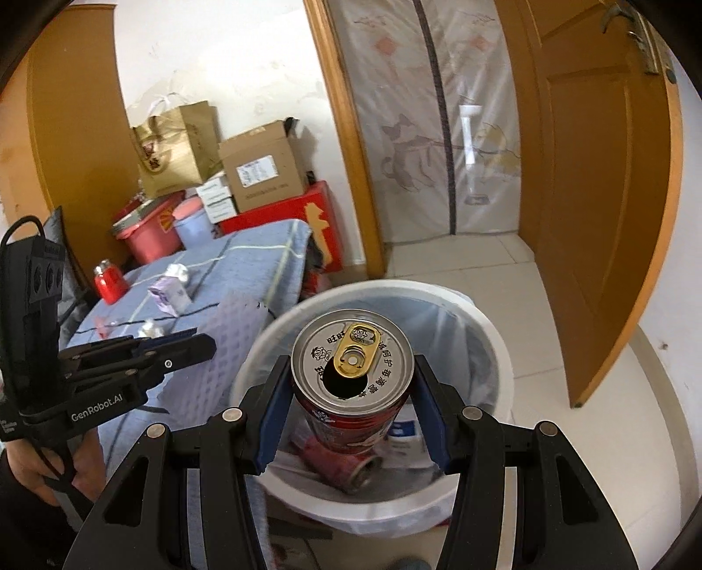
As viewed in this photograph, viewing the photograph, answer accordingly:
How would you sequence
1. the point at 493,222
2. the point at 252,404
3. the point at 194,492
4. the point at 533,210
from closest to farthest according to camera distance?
the point at 252,404, the point at 194,492, the point at 533,210, the point at 493,222

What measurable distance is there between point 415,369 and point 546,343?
89.0cm

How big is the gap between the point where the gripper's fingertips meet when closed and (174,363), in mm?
107

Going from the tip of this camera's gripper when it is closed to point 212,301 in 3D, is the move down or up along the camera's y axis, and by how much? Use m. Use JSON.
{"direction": "up", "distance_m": 0.027}

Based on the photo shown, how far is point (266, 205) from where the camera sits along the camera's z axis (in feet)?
2.800

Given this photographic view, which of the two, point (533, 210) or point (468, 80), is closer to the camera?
point (468, 80)

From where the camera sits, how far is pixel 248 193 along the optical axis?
0.825 m

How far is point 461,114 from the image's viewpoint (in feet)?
3.101

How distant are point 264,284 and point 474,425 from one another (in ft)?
1.129

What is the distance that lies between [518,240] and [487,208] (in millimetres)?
245

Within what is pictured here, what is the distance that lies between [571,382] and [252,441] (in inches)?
33.91

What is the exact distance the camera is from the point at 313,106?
78.1cm

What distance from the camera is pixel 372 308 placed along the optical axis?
308 millimetres

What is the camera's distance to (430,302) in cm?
27.5

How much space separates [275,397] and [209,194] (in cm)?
93.8

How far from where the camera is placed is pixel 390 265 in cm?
129.1

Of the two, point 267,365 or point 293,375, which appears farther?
point 267,365

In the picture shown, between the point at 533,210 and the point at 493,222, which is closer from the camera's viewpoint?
the point at 533,210

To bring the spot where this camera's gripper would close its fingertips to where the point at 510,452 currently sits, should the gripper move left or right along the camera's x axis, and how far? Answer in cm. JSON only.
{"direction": "right", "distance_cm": 4.8}

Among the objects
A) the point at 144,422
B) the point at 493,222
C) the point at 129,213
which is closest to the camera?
the point at 144,422

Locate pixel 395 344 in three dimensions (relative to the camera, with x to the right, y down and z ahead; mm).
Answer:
(19, 21, 110)

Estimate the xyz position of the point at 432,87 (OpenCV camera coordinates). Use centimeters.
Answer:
(36.9, -91.3, 88.7)

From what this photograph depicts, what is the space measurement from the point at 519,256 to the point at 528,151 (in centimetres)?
51.5

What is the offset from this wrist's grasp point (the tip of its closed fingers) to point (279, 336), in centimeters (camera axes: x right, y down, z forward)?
(-7.5, 0.8, 15.2)

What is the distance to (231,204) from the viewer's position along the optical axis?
2.762 ft

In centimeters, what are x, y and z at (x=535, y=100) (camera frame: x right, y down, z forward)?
(74.8, -78.0, 66.5)

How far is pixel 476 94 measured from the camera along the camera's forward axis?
86.7cm
